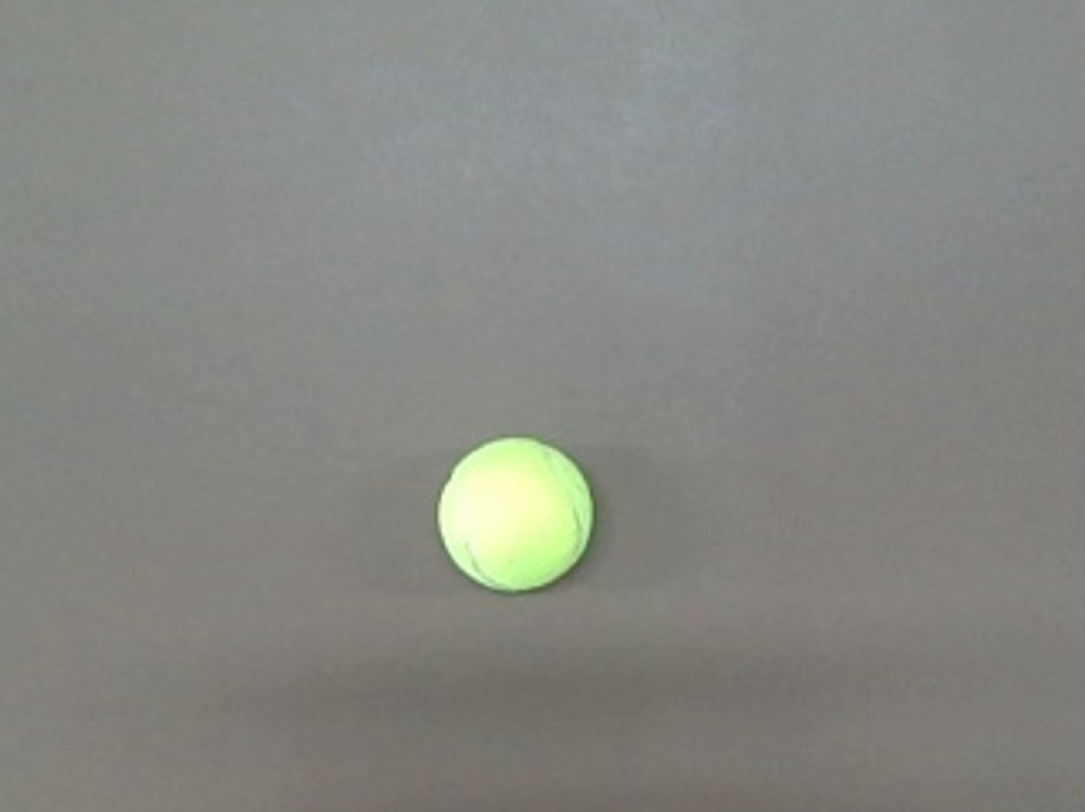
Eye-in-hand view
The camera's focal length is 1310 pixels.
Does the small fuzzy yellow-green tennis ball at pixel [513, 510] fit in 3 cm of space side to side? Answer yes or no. no
